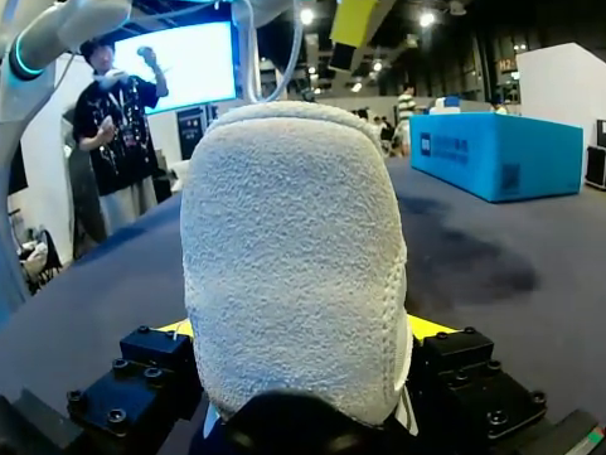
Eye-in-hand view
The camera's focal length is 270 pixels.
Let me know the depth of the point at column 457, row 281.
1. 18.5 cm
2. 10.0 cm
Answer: 1
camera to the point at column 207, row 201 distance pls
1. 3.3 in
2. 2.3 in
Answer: 2
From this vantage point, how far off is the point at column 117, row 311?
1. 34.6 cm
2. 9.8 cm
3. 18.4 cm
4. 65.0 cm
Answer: 3
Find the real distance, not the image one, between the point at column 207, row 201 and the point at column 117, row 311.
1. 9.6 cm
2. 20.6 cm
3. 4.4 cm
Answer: 2
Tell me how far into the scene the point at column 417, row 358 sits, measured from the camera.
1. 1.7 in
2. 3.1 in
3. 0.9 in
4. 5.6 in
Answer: 2
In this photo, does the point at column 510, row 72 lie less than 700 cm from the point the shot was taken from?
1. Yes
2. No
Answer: 1
